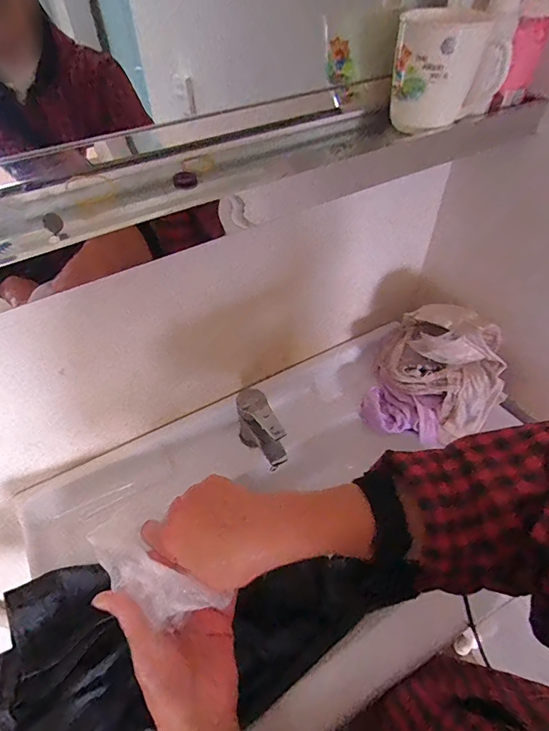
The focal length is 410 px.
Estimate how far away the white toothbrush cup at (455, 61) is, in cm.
42.7
